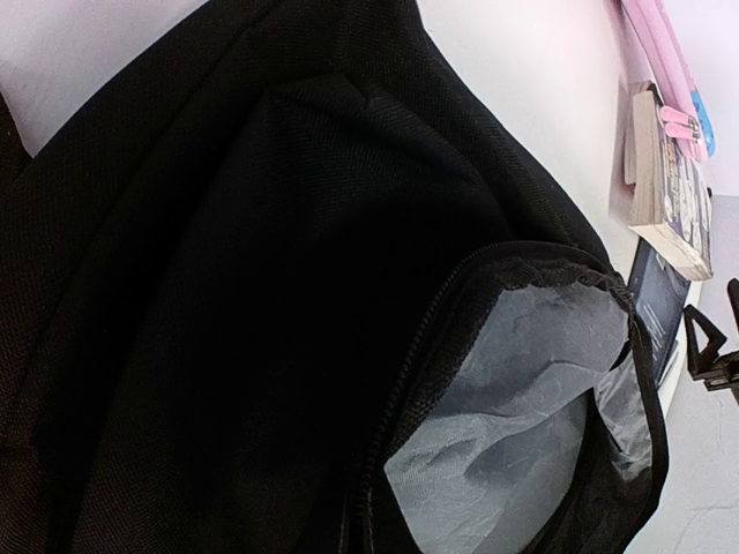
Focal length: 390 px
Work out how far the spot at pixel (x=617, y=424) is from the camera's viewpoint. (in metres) 0.221 m
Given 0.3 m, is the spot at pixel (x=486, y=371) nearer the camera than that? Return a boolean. True
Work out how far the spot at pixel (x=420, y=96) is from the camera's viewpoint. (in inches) 5.4 in
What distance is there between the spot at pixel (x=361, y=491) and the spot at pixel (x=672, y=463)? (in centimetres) 83.2 cm
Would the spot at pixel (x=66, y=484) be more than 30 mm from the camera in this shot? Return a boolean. True
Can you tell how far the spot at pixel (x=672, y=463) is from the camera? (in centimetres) 53.3 cm
